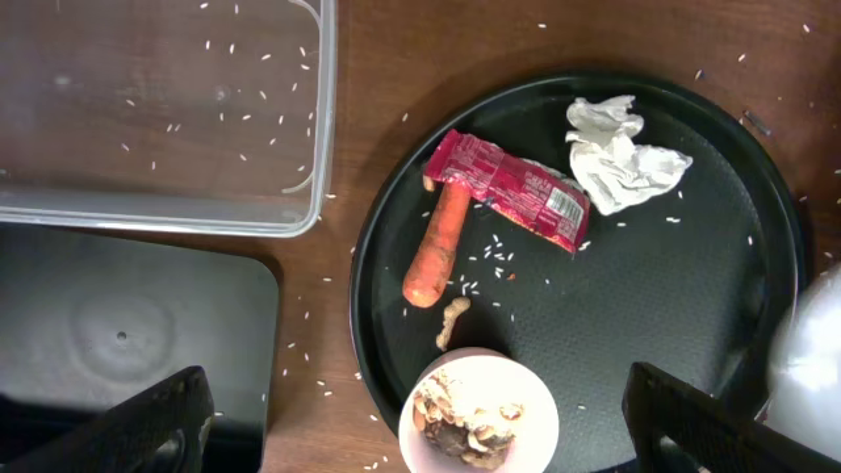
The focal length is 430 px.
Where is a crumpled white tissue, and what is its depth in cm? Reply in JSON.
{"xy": [618, 150], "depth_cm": 31.1}
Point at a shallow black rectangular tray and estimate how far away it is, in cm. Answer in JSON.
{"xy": [118, 343], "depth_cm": 34.8}
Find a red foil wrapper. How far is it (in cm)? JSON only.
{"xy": [511, 191], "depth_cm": 30.9}
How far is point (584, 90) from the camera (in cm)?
32.3
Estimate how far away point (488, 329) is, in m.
0.35
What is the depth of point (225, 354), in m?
0.35
